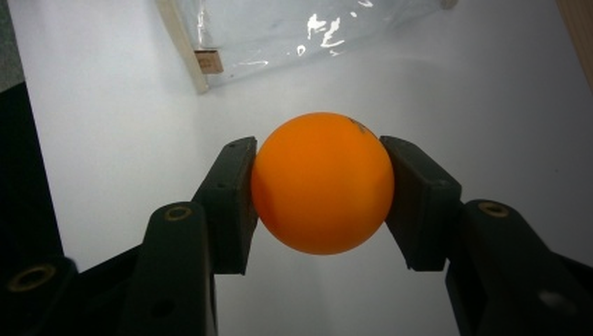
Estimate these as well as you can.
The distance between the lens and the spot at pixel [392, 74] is 10.9 inches.
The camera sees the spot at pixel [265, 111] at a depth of 11.0 inches.
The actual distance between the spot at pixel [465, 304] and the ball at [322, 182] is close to 1.7 inches.
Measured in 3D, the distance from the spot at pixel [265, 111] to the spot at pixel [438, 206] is 8.8 inches.
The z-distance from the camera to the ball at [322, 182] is 3.3 inches.
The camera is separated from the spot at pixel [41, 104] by 11.4 inches.
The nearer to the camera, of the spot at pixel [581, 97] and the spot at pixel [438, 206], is the spot at pixel [438, 206].
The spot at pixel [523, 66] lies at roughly 10.8 inches from the camera.
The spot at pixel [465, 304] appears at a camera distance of 2.7 inches.
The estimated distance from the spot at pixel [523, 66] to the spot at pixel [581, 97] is 2.2 inches.
